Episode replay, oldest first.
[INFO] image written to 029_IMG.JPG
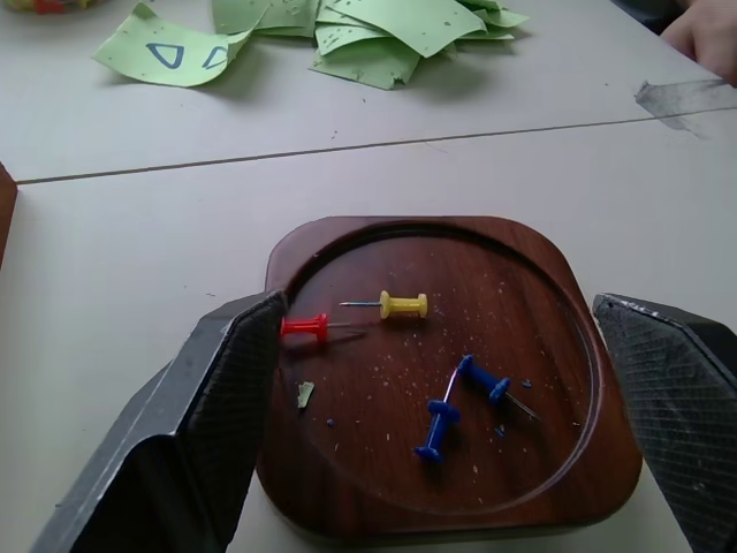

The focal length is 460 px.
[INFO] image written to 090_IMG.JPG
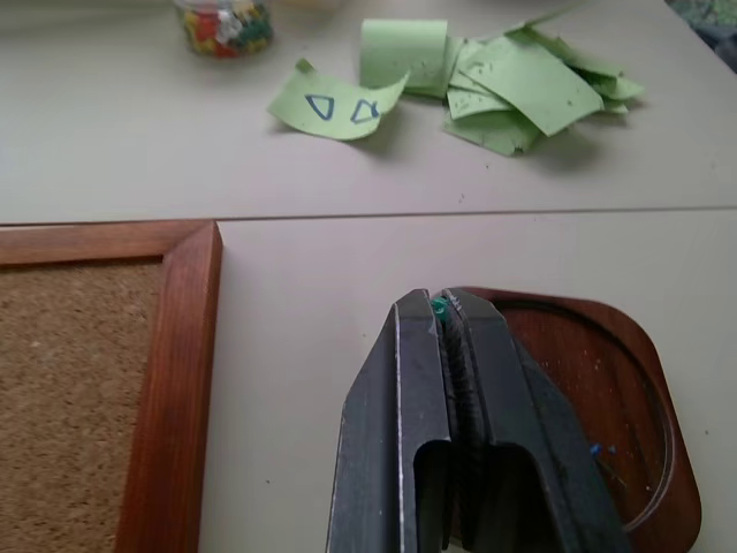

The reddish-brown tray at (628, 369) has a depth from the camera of 16.2 cm.
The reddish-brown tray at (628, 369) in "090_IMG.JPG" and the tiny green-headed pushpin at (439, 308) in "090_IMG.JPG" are 11.6 cm apart.
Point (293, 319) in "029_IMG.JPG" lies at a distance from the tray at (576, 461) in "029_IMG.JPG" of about 8.7 cm.
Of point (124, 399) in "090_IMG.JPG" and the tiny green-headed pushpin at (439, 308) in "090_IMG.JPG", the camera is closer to the tiny green-headed pushpin at (439, 308) in "090_IMG.JPG".
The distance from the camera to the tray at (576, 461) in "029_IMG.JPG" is 11.6 cm.
